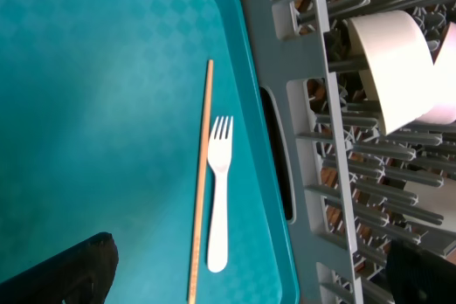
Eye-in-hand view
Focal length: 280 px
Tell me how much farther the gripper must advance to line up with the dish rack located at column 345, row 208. Approx. 0.122 metres.
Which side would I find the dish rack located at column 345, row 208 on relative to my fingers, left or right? Right.
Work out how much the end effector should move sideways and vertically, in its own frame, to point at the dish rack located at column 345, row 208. Right by 0.079 metres / down by 0.079 metres.
